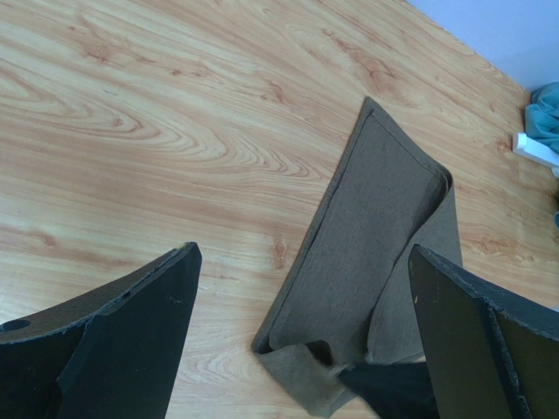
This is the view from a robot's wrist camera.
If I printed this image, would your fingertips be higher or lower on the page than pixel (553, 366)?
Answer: The fingertips are higher in the image.
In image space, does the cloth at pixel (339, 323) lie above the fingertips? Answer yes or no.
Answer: No.
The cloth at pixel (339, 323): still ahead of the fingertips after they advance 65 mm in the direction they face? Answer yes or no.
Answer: Yes
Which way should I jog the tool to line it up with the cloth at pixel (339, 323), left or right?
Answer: Right, as far as I can tell.
